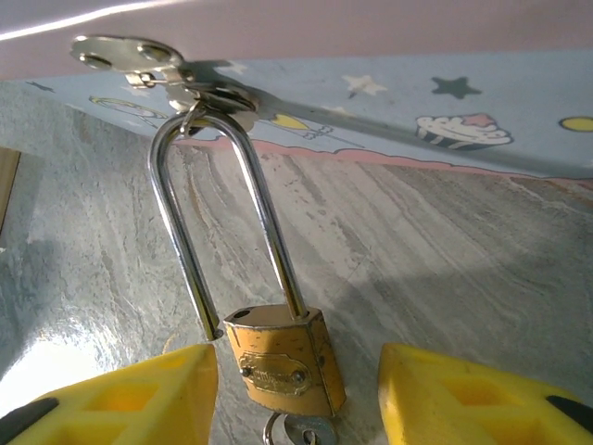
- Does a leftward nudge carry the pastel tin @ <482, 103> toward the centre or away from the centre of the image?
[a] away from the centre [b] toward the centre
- [b]
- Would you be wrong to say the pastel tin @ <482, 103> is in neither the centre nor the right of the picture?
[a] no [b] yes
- [b]
